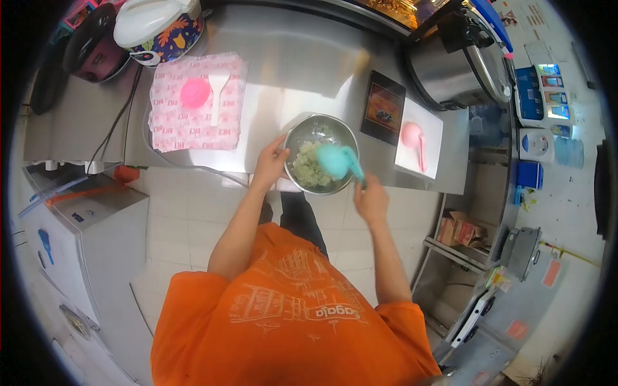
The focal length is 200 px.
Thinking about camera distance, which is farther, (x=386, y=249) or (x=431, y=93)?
(x=431, y=93)

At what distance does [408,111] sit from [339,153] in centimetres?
41.3

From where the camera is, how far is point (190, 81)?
15.80 inches

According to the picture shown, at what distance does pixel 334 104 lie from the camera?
3.966ft

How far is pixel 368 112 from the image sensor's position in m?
0.606

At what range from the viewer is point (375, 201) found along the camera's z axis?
411 mm

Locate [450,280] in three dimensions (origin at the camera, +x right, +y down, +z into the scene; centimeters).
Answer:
(177.4, 114.3, 186.0)

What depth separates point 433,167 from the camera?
714 millimetres

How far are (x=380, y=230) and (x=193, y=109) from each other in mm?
576

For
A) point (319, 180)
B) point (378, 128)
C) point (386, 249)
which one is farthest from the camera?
point (378, 128)

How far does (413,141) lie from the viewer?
25.24 inches

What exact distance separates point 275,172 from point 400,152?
466 millimetres

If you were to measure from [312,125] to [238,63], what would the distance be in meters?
0.300

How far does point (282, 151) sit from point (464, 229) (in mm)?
1775

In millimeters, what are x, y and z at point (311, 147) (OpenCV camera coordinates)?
(-1, -120, 536)

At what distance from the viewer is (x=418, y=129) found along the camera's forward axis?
0.637 meters

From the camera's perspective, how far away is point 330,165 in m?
0.454

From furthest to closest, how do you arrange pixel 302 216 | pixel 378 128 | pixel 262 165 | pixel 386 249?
pixel 378 128 > pixel 302 216 > pixel 262 165 > pixel 386 249

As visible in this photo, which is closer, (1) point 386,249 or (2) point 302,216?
(1) point 386,249

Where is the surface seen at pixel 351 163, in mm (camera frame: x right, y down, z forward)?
(94, -65, 456)

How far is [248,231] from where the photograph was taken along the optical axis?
15.22 inches

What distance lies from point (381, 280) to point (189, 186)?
4.304 ft

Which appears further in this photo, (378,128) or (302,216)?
(378,128)
